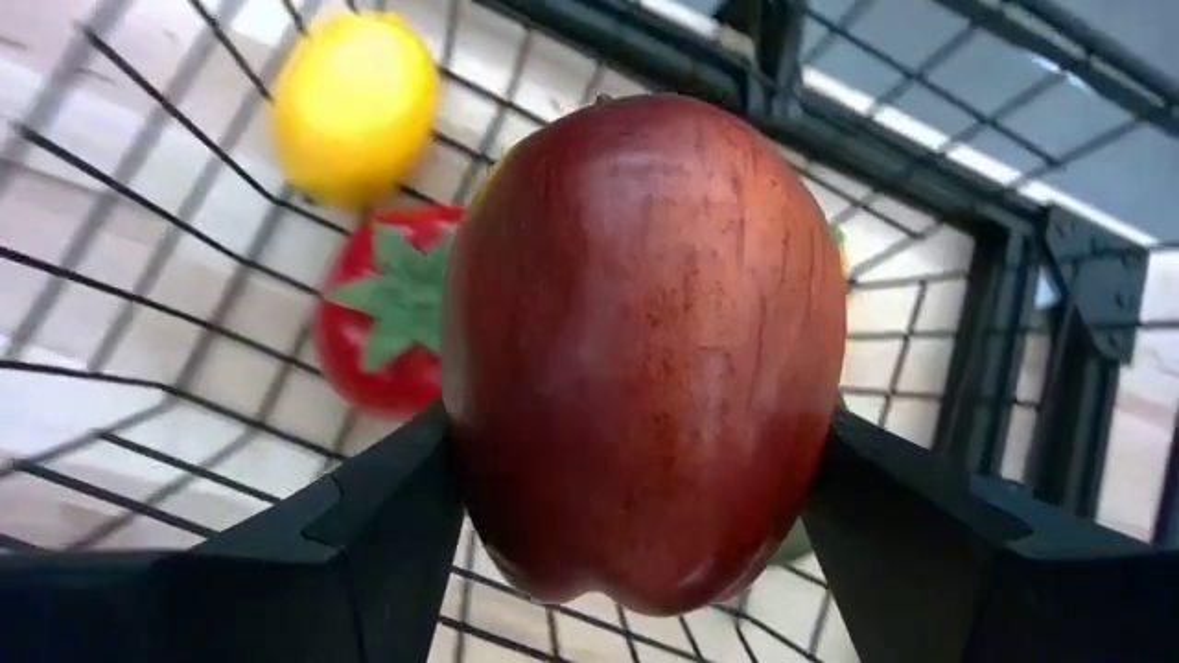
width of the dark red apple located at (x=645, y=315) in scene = 6 cm
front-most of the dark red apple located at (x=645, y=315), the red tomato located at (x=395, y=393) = The dark red apple
